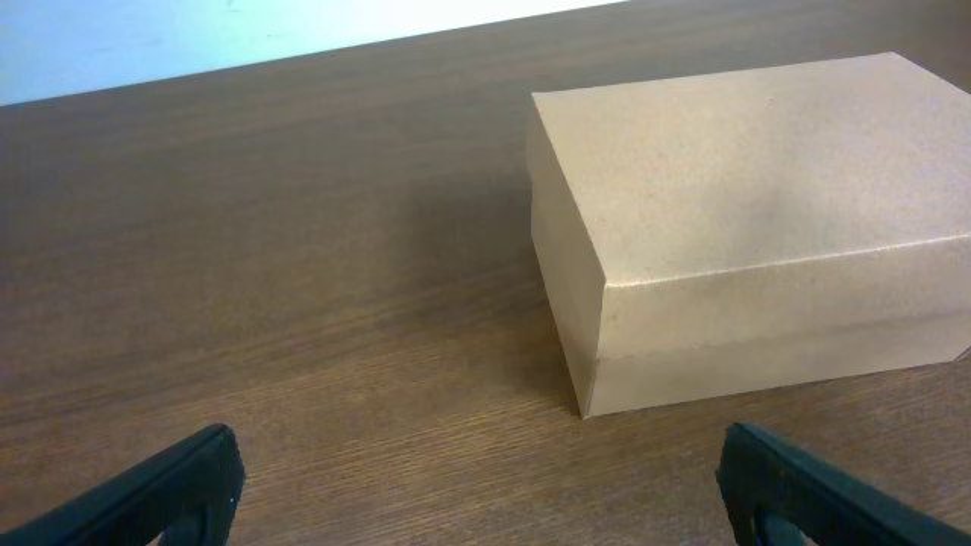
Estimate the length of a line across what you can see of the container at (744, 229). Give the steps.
Actual size ≈ 15.8 cm
Edges: (740, 71), (776, 386)
Size in the image = √((776 - 740)² + (386 - 71)²) = 317 px
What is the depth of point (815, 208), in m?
0.18
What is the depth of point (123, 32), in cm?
48.2
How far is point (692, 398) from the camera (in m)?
0.24
